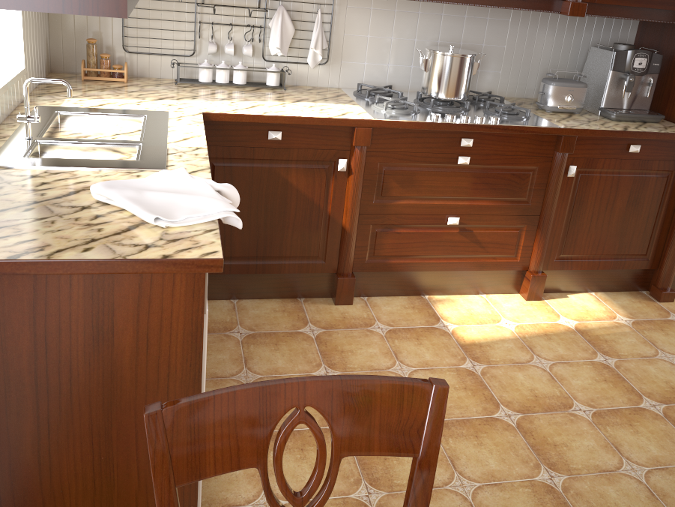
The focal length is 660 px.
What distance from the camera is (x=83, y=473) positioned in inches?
57.3

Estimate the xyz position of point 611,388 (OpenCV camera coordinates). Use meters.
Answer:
(1.01, 0.49, 2.49)

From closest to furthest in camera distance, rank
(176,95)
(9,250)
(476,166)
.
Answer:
(9,250) → (176,95) → (476,166)

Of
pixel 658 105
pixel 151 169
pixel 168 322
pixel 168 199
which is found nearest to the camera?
pixel 168 322

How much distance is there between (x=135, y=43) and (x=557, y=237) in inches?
81.0

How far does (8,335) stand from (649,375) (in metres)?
2.28

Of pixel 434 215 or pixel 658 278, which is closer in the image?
pixel 434 215

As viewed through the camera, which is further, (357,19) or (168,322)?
(357,19)

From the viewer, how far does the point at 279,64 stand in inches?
117

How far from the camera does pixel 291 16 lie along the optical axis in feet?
9.46

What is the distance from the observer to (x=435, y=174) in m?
2.73

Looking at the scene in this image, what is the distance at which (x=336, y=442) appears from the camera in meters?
0.78

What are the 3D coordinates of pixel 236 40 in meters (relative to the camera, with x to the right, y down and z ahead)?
(-0.45, -0.94, 2.88)

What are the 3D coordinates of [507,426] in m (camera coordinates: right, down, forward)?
(0.56, 0.56, 2.24)

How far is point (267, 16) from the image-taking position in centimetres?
286

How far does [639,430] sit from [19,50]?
8.14 ft

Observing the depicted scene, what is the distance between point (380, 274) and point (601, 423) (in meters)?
1.04

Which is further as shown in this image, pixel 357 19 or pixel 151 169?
pixel 357 19

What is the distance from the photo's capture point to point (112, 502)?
4.93ft

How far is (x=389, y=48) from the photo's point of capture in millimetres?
3045

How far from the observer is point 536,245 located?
2.99 metres

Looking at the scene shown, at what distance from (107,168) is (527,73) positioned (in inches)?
90.3

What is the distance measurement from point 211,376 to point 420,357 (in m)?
0.78
